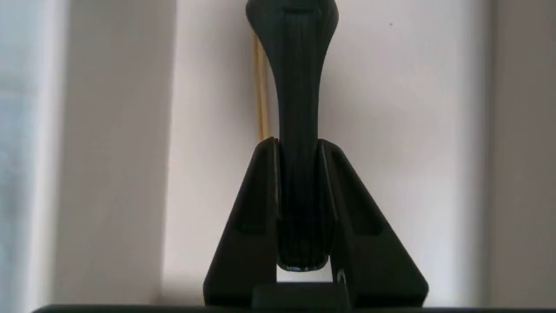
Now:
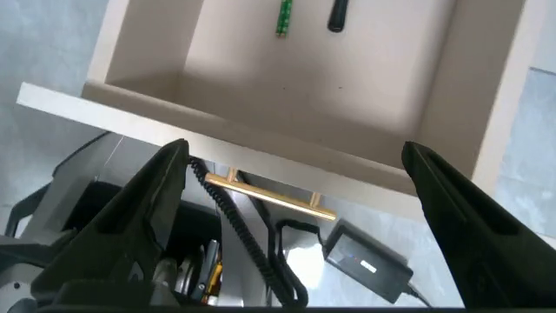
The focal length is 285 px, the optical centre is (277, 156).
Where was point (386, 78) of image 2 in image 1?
[423, 251]
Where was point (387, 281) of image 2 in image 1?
out of view
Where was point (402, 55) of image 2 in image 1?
[437, 213]
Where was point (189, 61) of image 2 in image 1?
[164, 282]
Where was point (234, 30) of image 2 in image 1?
[210, 229]
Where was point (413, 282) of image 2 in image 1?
out of view
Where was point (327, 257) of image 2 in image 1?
out of view
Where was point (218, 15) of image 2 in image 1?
[185, 215]
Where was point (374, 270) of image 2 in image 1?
out of view
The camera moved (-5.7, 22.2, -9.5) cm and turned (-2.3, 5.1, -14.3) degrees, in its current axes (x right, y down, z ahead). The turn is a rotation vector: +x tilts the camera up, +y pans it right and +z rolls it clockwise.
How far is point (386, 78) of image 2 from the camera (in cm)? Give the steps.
Same point in image 1: (423, 251)
Lens distortion: small
Corrected for the turn = (423, 251) rotated by (2.3, -5.1, 14.3) degrees = (366, 264)
Disparity in y = 264 − 78 = 186 px
Pixels from centre = 264 − 156 = 108 px
Depth = (focal length × move down − pixels from centre × move ahead) ÷ disparity = (285 × 22.2 − 108 × (-9.5)) ÷ 186 = (6327 − (-1026)) ÷ 186 = 7353 ÷ 186 = 39.5 cm
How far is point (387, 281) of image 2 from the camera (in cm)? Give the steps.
Same point in image 1: out of view, so can't triangulate
Depth by eye ≈ 71.0 cm
